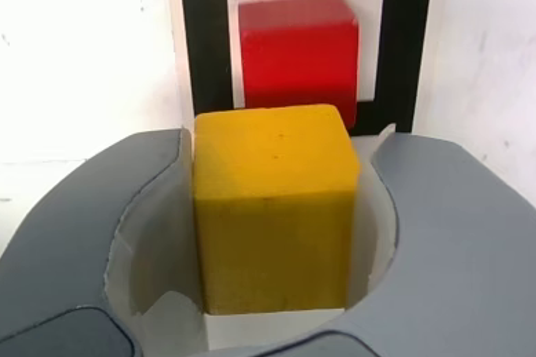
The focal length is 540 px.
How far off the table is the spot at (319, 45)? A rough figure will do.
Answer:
3 centimeters
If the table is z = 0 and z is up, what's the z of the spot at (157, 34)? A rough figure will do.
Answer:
0 centimeters
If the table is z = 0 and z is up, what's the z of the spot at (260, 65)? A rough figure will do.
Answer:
3 centimeters
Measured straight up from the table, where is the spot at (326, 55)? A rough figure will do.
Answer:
3 centimeters
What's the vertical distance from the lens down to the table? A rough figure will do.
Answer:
22 centimeters
